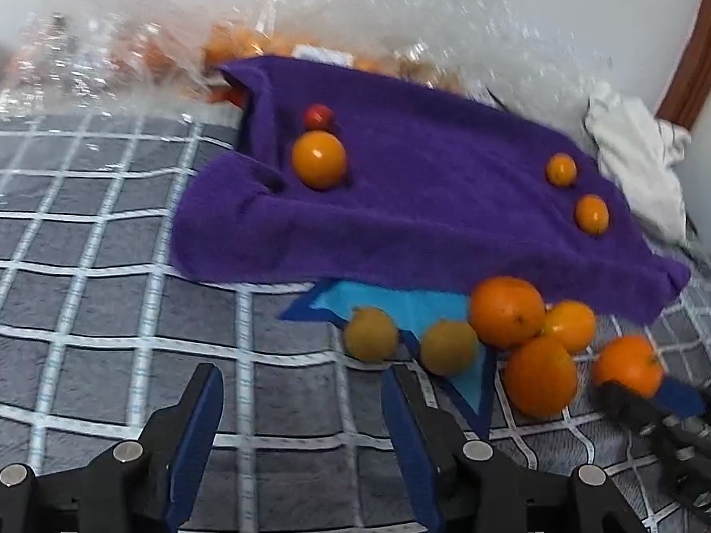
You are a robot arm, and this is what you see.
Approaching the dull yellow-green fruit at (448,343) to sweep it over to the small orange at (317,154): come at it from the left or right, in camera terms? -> right
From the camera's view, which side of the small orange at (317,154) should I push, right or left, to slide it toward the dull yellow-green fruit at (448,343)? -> left
